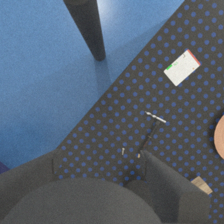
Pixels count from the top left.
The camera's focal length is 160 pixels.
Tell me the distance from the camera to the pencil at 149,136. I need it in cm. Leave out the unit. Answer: 43.9
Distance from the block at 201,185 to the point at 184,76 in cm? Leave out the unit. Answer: 30.5
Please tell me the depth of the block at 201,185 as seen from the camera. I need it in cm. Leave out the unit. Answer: 43.4
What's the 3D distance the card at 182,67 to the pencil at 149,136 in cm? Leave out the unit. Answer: 20.7
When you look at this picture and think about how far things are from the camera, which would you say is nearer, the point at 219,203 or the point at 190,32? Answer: point at 190,32
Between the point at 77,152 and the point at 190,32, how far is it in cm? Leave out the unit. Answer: 45.1
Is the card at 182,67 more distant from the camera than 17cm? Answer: yes
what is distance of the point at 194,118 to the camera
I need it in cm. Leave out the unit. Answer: 44.3
